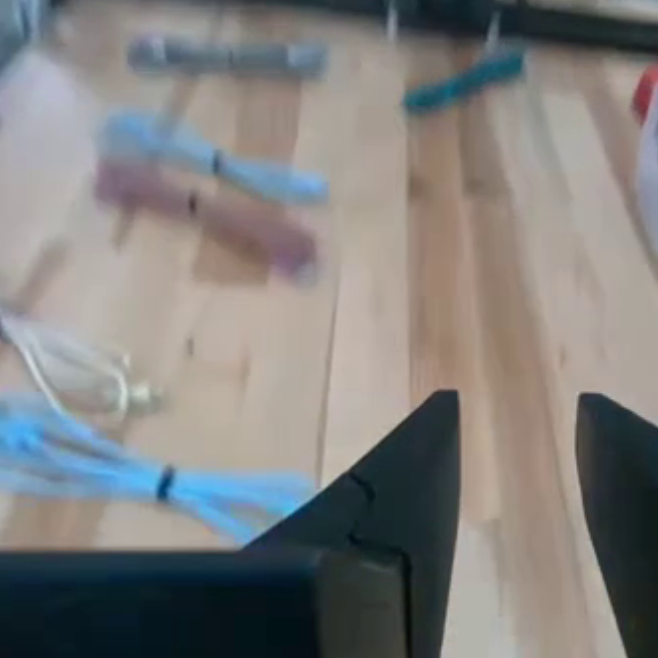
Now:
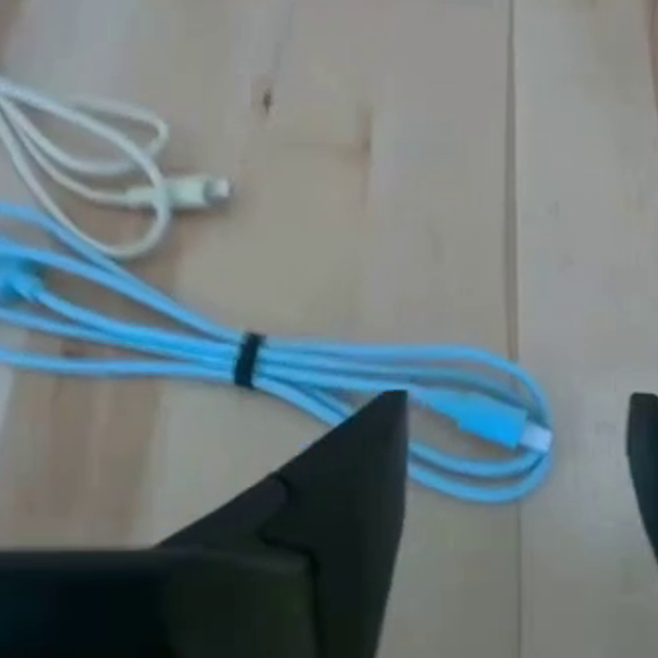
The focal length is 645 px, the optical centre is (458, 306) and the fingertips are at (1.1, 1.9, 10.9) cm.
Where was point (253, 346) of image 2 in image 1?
[170, 473]
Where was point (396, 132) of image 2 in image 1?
[264, 367]
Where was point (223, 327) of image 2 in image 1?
[151, 465]
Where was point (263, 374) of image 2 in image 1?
[176, 489]
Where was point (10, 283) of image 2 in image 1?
[25, 440]
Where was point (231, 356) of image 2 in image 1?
[156, 478]
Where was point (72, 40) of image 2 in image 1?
[77, 308]
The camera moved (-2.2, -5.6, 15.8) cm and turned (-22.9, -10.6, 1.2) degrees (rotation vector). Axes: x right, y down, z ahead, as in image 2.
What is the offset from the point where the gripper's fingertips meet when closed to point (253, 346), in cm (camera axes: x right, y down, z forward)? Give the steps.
In image 1: (170, 473)
Lens distortion: small
With the camera's turn undone = (170, 473) rotated by (22.9, 10.6, -1.2) degrees = (310, 212)
Parallax in y = 212 - 346 = -134 px
Pixels from centre = 212 - 306 = -94 px
Depth = (focal length * move down - pixels from centre * move ahead) / parallax = (645 * (-5.6) - (-94) * 15.8) / (-134) = (-3612 - (-1485.2)) / (-134) = -2126.8 / (-134) = 15.9 cm
Right of the camera = (x - centre x) * depth / focal length = (253 - 458) * 15.9 / 645 = -5.1 cm
Down from the camera = (y - centre y) * depth / focal length = (346 - 306) * 15.9 / 645 = 1.0 cm
From the fingertips = (right, down, depth) - fingertips = (-5.1, 1.0, 15.9) - (1.1, 1.9, 10.9) = (-6.2, -0.9, 5.0) cm
Between the fingers? no
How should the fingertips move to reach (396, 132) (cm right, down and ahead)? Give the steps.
In image 1: (264, 367)
Lens distortion: small, but the point shifts too little to triangulate reliably
Depth by eye ~ 19.9 cm
Right of the camera = (x - centre x) * depth / focal length = (396 - 458) * 19.9 / 645 = -1.9 cm
Down from the camera = (y - centre y) * depth / focal length = (132 - 306) * 19.9 / 645 = -5.4 cm
From the fingertips = (right, down, depth) - fingertips = (-1.9, -5.4, 19.9) - (1.1, 1.9, 10.9) = (-3.0, -7.3, 9.0) cm
Between the fingers? no
